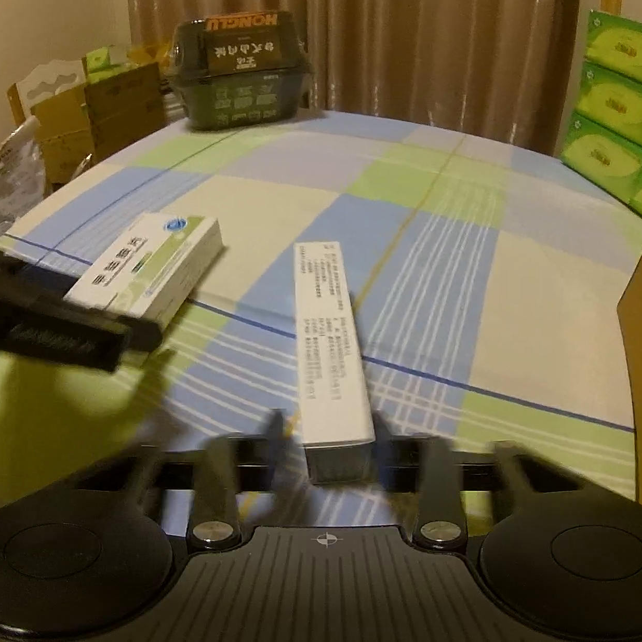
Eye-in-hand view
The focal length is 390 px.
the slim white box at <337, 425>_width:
2 cm
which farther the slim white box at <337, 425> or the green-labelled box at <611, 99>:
the green-labelled box
